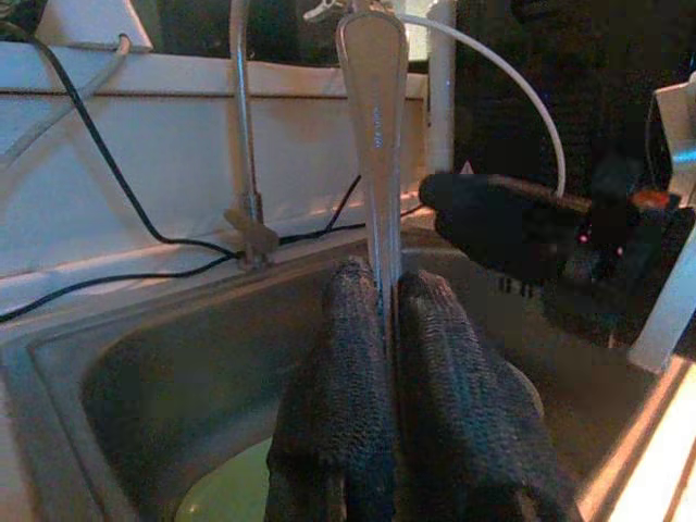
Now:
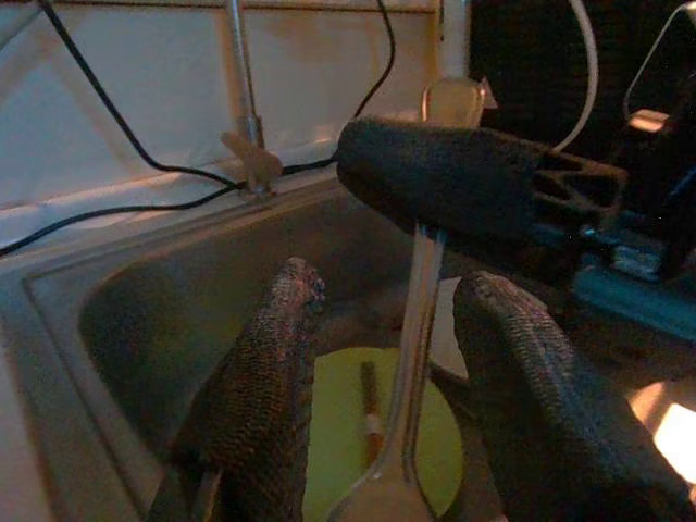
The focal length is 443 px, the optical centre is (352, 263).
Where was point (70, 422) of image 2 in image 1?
[71, 492]
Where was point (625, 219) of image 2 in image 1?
moved
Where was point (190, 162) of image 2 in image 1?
[192, 232]
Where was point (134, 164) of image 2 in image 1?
[139, 235]
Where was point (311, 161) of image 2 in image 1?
[308, 231]
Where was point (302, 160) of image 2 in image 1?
[298, 231]
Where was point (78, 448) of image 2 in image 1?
[79, 519]
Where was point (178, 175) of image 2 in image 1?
[180, 246]
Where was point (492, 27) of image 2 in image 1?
[473, 116]
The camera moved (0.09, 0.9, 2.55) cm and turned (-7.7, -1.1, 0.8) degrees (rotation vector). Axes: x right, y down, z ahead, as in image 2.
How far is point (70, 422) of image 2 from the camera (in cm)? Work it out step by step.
Match in image 1: (71, 492)
Lens distortion: small
Corrected for the turn = (71, 492) rotated by (7.7, 1.1, -0.8) degrees = (101, 422)
Shift in x = 101 - 70 = 31 px
Pixels from centre = 101 - 352 = -251 px
Depth = (focal length * move right - pixels from centre * move ahead) / shift = (443 * 0.09 - (-251) * 2.55) / 31 = (39.87 - (-640.05)) / 31 = 679.92 / 31 = 21.9 cm
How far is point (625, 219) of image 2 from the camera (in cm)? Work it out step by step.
Match in image 1: it moved, so can't triangulate
Depth ~ 9.3 cm
